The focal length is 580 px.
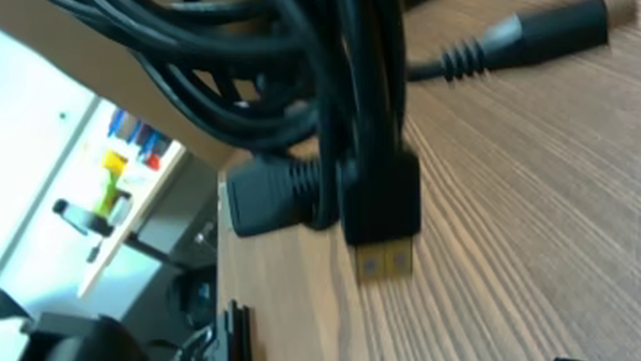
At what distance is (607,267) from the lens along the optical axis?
25.6 centimetres

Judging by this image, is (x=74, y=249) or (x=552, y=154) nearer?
(x=552, y=154)

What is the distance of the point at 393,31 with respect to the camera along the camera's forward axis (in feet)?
0.326

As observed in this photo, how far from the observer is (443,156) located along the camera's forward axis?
403mm

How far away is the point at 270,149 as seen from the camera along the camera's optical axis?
137mm

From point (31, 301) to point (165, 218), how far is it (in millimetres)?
821

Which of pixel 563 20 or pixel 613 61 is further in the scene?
pixel 613 61

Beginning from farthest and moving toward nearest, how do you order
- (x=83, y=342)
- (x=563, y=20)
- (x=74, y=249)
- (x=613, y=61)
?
(x=74, y=249)
(x=83, y=342)
(x=613, y=61)
(x=563, y=20)

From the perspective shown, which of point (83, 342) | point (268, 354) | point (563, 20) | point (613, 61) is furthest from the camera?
point (268, 354)

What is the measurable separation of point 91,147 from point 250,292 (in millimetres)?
1990

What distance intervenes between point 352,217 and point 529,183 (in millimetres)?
229

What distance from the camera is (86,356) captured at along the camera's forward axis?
354 millimetres

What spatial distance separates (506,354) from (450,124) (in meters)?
0.186

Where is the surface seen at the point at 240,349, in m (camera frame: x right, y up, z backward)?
(-0.069, -0.143, -0.488)

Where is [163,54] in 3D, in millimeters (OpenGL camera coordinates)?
(-35, 28, -127)

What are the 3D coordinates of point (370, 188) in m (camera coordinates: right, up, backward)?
(0.010, -0.002, -0.116)

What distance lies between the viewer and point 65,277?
265.7 cm

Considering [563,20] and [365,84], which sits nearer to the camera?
[365,84]

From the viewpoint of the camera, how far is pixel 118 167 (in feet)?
6.998

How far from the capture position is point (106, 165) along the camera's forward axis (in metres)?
2.148

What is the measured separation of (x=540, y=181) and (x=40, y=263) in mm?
2735

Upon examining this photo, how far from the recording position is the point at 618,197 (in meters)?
0.270

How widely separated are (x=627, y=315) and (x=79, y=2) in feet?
0.747
